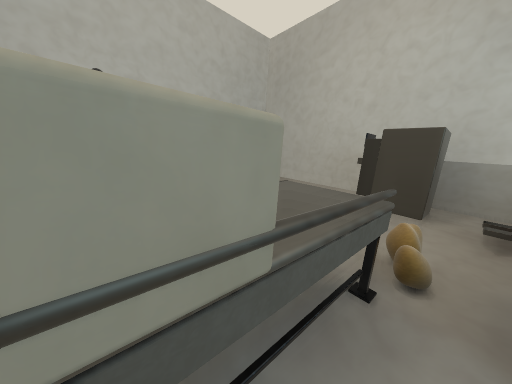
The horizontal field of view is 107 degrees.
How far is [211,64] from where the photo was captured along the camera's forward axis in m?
7.24

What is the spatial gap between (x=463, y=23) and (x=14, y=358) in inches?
302.59

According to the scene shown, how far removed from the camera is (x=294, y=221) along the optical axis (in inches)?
21.42

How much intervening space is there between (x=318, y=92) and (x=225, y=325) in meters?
8.22

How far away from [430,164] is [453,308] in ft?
9.93

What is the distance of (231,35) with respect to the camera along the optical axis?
24.644ft

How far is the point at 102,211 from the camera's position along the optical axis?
0.810ft

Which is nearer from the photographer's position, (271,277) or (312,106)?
(271,277)

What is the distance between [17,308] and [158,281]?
0.480ft

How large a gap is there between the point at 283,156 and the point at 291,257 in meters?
8.42

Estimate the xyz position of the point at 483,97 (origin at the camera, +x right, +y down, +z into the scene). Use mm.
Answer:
(5088, -2113, 4235)

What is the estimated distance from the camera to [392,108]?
550.4 cm

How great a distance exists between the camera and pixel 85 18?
4921mm

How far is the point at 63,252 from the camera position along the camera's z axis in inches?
9.06

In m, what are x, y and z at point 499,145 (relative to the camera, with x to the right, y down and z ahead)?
(5.314, -1.015, 4.132)

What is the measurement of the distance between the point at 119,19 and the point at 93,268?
26.187 feet

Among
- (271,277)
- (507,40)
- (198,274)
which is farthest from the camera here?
(507,40)

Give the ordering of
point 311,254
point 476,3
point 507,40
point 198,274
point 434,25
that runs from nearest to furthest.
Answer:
point 198,274, point 311,254, point 507,40, point 476,3, point 434,25

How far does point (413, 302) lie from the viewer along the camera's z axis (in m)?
1.61

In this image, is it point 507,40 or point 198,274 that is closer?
point 198,274

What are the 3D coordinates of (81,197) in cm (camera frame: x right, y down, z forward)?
(-21.2, 0.7, 23.1)

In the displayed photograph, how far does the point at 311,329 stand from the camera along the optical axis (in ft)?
4.29

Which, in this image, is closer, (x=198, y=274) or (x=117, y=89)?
(x=117, y=89)
